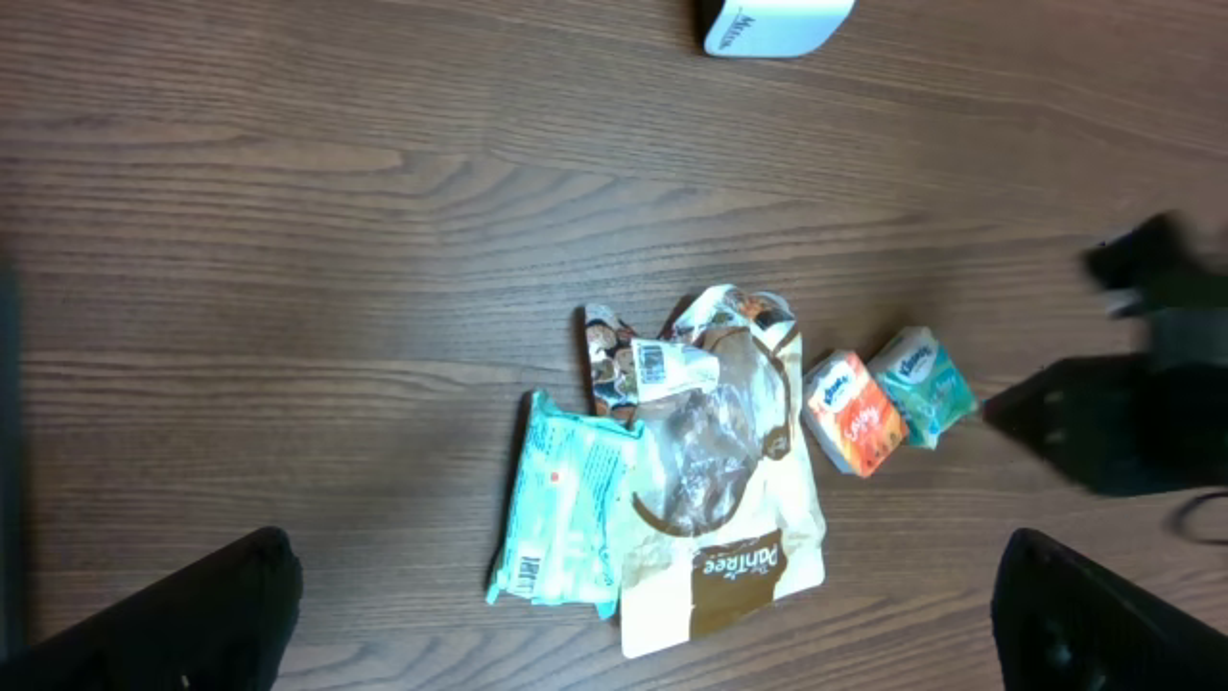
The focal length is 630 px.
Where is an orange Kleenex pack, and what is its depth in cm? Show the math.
Pixel: (854, 421)
Edge pixels: (816, 368), (881, 459)
Apparent size = sqrt((881 - 816)^2 + (459 - 368)^2) = 112 px
Real size: about 7.8 cm
Depth = focal length * real size / apparent size = 630 * 7.8 / 112 = 43.9 cm
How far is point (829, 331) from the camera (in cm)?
44.0
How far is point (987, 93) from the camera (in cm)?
48.3
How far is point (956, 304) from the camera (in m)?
0.472
